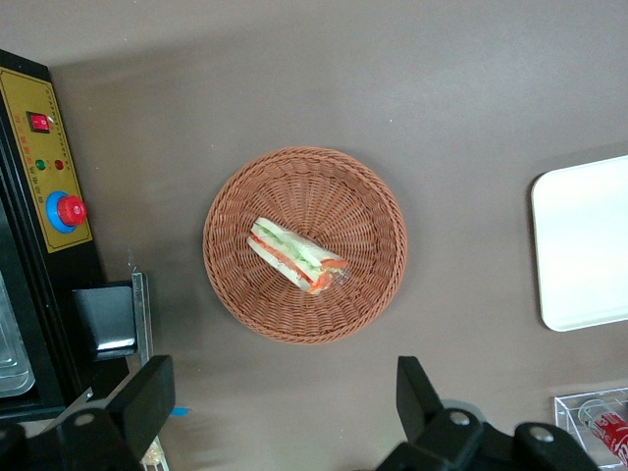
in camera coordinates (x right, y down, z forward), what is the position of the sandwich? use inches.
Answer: (-1.1, 0.9, 19.7)
